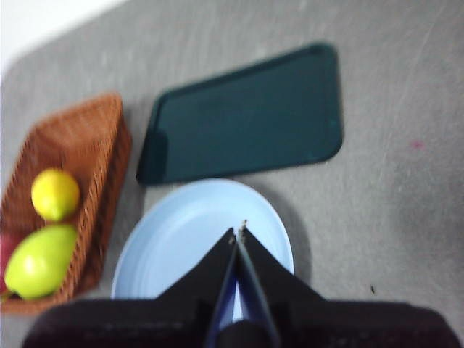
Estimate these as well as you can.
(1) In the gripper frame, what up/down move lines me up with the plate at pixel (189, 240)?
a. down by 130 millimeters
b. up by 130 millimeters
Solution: a.
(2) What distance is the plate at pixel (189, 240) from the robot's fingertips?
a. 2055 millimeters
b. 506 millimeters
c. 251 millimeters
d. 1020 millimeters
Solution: c.
